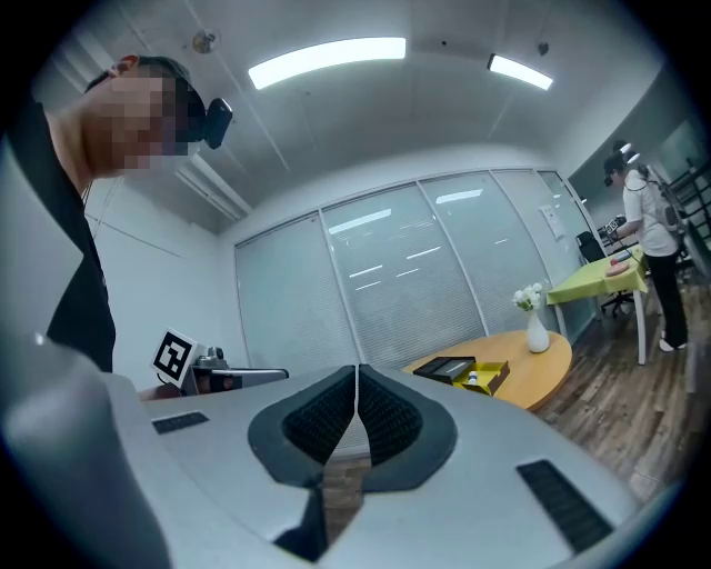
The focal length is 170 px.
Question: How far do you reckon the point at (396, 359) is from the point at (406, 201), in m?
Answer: approximately 1.51 m

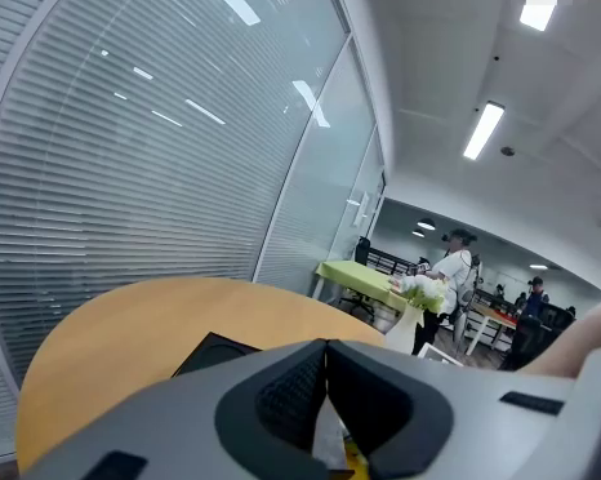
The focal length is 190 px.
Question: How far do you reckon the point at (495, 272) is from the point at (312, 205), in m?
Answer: approximately 5.31 m

